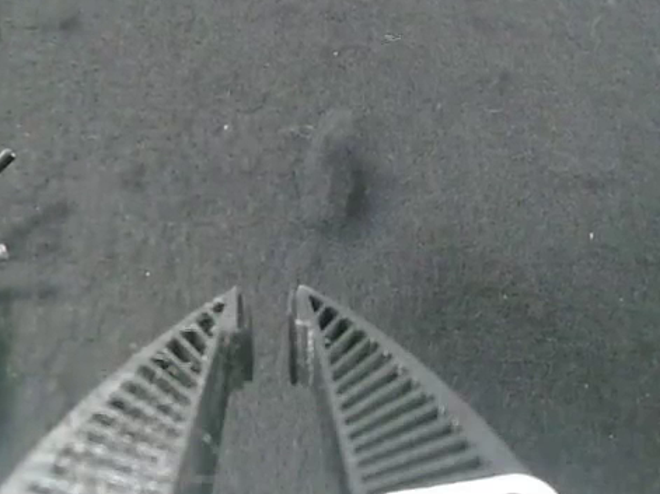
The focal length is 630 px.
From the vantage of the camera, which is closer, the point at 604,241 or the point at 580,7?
the point at 604,241

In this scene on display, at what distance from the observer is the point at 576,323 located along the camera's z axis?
0.190m

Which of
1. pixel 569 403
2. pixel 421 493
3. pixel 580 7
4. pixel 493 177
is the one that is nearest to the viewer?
pixel 421 493

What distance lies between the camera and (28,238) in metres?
0.204

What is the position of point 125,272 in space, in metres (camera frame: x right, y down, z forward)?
(-0.065, 0.008, 0.199)

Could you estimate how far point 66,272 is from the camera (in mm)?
200

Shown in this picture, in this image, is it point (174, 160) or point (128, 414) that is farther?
point (174, 160)

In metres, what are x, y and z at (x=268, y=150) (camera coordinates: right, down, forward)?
(-0.021, -0.033, 0.212)

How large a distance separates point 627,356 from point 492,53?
0.354 feet

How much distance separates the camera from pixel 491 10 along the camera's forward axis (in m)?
0.228

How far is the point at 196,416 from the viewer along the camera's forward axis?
0.321 feet

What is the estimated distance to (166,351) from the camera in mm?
111

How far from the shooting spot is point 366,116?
215 millimetres

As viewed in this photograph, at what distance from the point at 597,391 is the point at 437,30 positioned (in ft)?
0.427

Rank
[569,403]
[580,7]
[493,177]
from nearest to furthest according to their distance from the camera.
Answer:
[569,403], [493,177], [580,7]

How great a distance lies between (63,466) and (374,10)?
192mm

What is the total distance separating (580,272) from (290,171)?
0.311 ft

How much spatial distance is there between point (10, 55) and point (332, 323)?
0.179m

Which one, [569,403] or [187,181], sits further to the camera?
[187,181]

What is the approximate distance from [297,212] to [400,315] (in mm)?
46

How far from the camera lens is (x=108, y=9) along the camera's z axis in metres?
0.234

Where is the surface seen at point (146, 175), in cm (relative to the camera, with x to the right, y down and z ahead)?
(-6.1, -2.4, 21.0)

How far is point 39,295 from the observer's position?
0.647 ft
